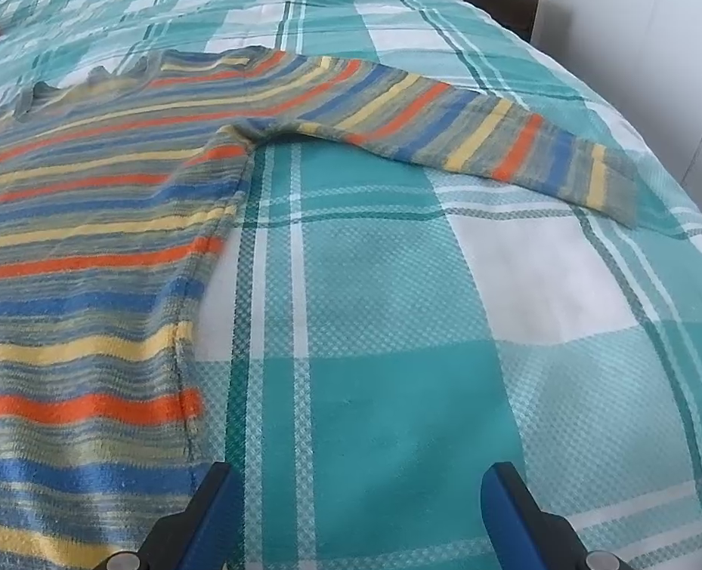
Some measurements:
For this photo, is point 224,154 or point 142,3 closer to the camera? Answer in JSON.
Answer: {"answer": "point 224,154"}
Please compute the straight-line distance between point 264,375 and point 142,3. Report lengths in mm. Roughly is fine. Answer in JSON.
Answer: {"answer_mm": 1089}
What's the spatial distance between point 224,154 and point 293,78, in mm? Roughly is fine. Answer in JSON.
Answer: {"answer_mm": 140}
